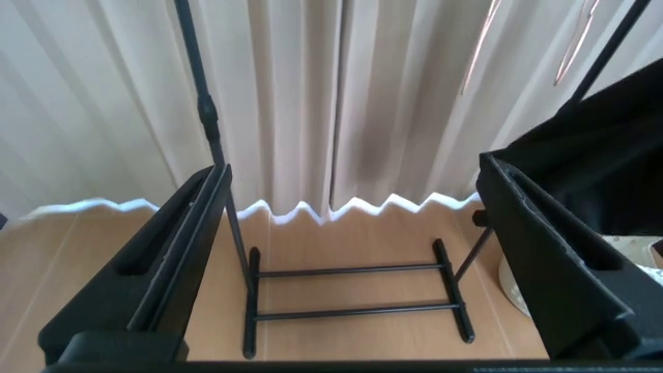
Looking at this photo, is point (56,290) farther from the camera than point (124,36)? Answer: Yes
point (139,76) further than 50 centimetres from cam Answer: Yes
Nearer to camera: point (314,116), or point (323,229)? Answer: Point (314,116)
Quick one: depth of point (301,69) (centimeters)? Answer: ~101.1 centimetres
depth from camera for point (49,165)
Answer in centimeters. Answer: ~122.6 centimetres
